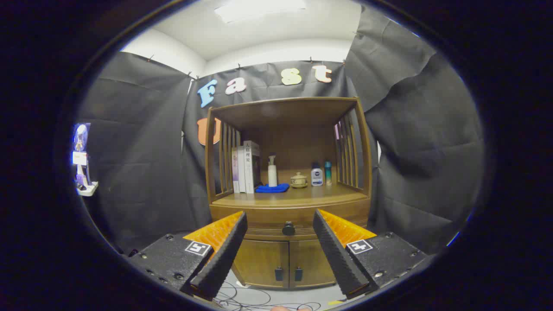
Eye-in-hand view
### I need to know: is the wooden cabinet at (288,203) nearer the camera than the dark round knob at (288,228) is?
No

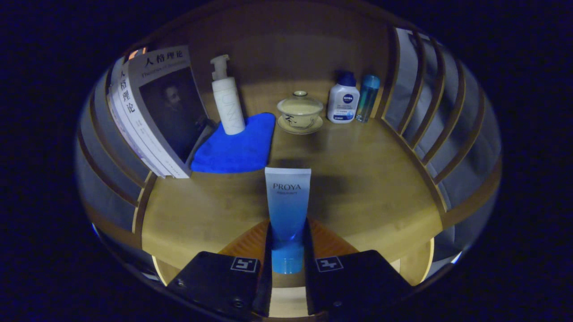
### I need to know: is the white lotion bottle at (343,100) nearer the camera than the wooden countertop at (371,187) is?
No

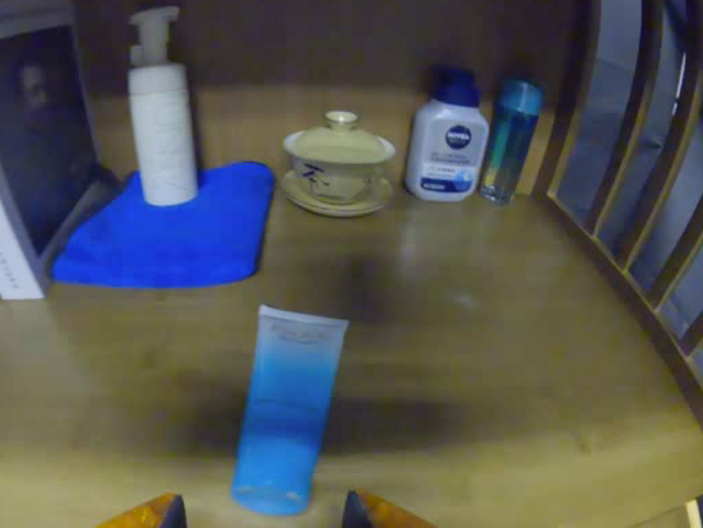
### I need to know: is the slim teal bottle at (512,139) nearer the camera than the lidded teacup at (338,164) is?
No

